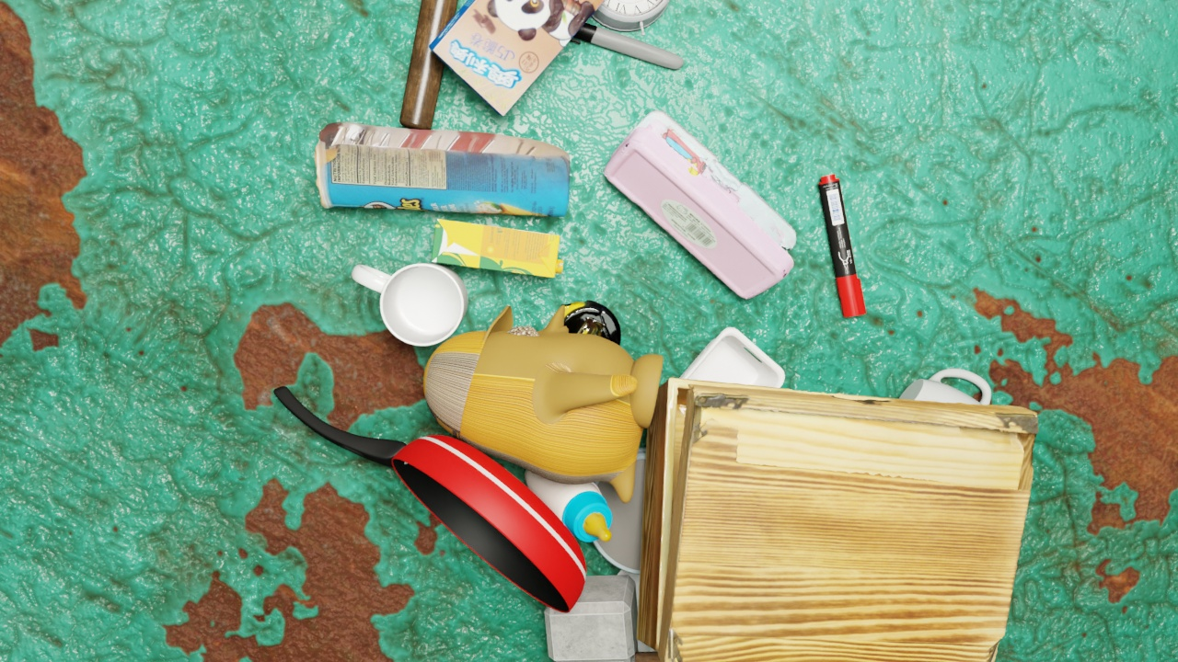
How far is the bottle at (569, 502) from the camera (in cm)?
79.5
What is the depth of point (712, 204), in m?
0.79
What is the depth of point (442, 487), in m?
0.75
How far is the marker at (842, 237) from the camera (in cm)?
86.0
